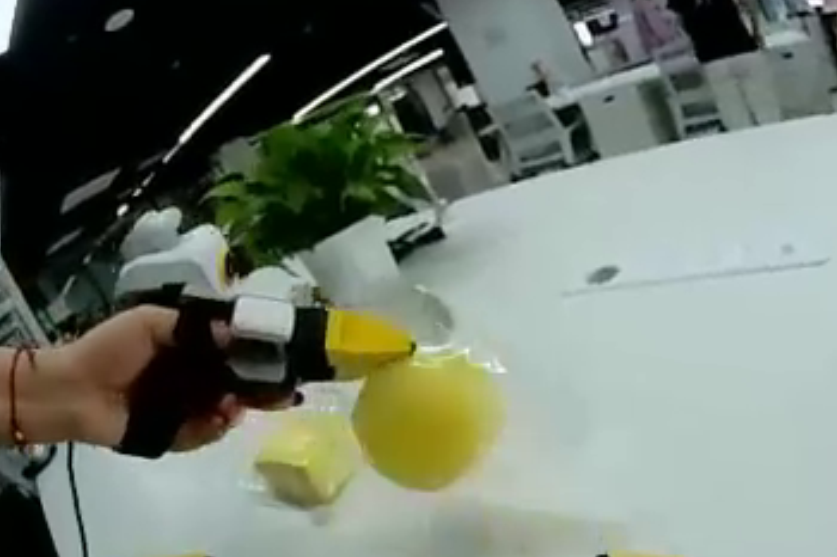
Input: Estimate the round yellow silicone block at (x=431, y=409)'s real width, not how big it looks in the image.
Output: Close to 7.8 centimetres.
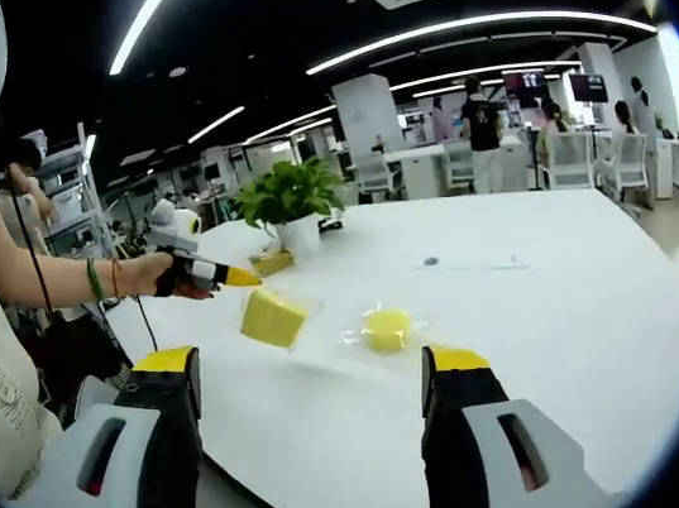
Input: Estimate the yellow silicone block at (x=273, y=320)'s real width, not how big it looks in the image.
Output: Close to 7.8 centimetres.
